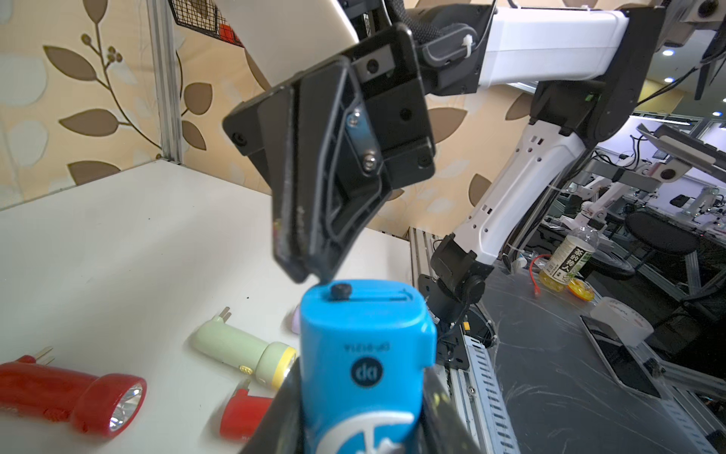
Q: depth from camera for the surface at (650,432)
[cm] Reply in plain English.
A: From where the picture was taken, the surface at (650,432) is about 39.7 cm away.
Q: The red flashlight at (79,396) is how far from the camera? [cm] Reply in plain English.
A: The distance between the lens and the red flashlight at (79,396) is 22.9 cm.
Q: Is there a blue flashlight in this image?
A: Yes.
